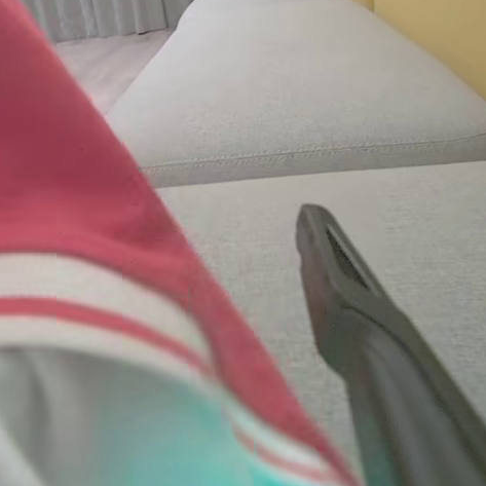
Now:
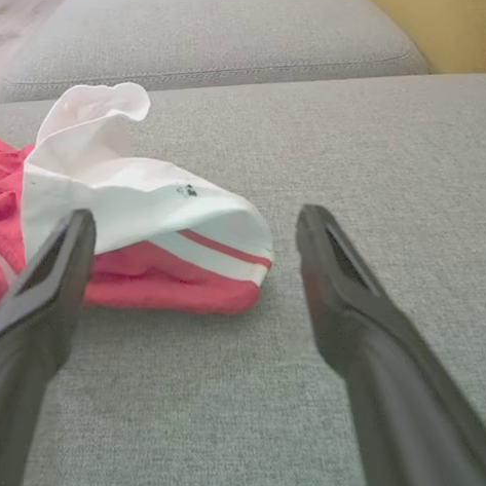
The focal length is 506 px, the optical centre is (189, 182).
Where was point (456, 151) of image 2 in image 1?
out of view
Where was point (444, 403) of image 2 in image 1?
on the gripper
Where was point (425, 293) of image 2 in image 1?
out of view
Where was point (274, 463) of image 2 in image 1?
out of view
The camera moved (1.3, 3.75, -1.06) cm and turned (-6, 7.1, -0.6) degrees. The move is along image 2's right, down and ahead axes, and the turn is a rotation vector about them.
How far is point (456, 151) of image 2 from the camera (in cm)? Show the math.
Match in image 1: out of view, so can't triangulate
Depth ≈ 31.8 cm
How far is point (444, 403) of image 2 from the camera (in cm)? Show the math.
Match in image 1: it moves with the camera, so can't triangulate
Depth ≈ 6.4 cm
